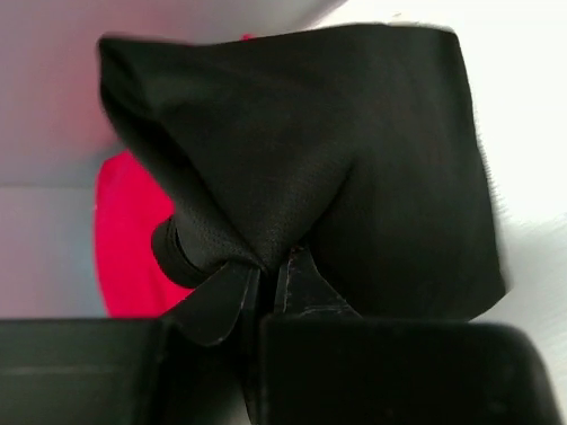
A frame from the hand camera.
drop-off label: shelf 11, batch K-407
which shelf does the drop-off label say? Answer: shelf 11
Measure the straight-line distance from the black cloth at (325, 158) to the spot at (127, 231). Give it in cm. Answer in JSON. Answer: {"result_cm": 22}
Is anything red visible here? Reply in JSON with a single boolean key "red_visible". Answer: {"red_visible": true}
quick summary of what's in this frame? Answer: A gripper is pinching a bunched-up piece of black cloth, with something bright red behind it and a pale surface around.
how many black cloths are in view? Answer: just one
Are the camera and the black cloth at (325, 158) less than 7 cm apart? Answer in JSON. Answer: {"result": false}
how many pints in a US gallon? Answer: 8 pints
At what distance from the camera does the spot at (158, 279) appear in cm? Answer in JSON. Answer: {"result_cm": 31}
